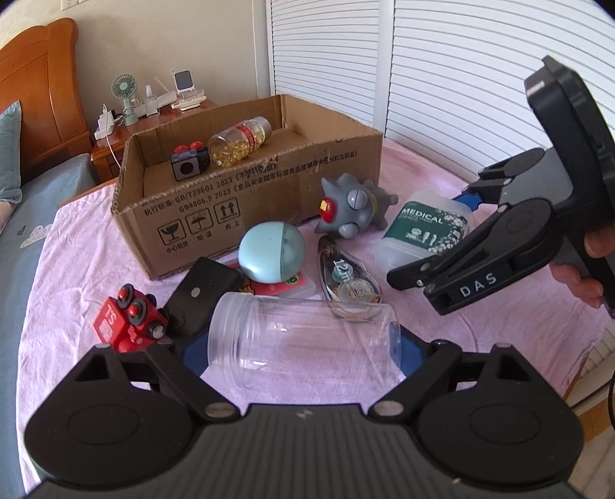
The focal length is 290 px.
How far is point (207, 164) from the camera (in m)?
0.34
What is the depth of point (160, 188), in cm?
32.0
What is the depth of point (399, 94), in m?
0.57
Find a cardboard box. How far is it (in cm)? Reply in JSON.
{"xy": [169, 222], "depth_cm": 20.1}
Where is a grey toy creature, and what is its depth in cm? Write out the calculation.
Pixel: (351, 205)
Opposite edges: (351, 237), (360, 184)
Size in pixels = √((360 - 351)² + (237 - 184)²) = 54 px
Real size ≈ 4.6 cm
Depth = focal length · real size / size in pixels = 290 · 4.6 / 54 = 24.7 cm
